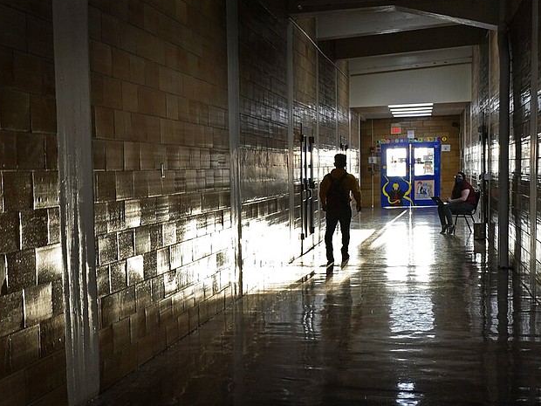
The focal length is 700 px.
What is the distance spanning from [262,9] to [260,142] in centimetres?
152

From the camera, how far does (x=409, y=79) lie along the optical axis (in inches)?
651

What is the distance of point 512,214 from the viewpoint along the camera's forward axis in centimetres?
821

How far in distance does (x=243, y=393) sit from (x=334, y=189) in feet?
18.0

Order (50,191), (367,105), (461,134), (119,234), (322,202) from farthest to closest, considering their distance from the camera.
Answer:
(461,134)
(367,105)
(322,202)
(119,234)
(50,191)

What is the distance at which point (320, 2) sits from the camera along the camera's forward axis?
8612mm

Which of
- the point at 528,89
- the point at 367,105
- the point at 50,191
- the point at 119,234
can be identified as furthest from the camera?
the point at 367,105

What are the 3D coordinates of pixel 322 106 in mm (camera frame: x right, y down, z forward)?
(890, -1664, 12116)

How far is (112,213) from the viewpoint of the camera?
4195 mm

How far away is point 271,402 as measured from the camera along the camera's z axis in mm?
3869

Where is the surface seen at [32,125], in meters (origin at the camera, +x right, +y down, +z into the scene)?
(-1.14, -0.37, 3.33)

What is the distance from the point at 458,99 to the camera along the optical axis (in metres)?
16.2

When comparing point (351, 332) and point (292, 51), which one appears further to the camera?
point (292, 51)

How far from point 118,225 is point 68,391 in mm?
1059

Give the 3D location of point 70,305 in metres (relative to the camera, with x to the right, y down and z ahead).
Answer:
(-1.06, 0.54, 3.69)

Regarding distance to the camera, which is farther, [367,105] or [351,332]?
[367,105]

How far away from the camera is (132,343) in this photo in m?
4.43

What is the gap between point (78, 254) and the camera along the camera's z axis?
378cm

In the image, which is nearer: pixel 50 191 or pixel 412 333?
pixel 50 191

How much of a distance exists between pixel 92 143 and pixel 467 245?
322 inches

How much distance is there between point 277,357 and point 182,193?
1450mm

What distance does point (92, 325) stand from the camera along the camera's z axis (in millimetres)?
3922

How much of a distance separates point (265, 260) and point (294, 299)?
122 centimetres
